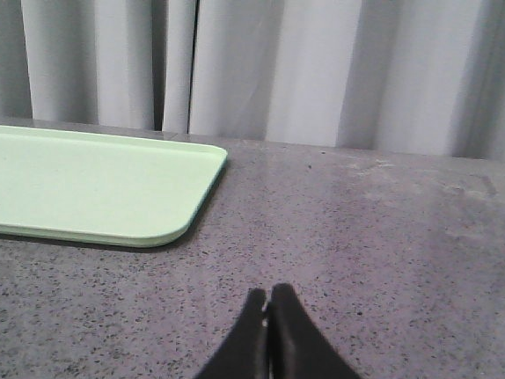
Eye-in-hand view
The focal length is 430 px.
How far into the scene is the tray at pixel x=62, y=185, counting from the camera?
A. 0.746 m
B. 1.295 m
C. 0.430 m
Answer:
C. 0.430 m
Looking at the image, is the tray situated on the gripper's left or right?
A. right
B. left
Answer:
B. left
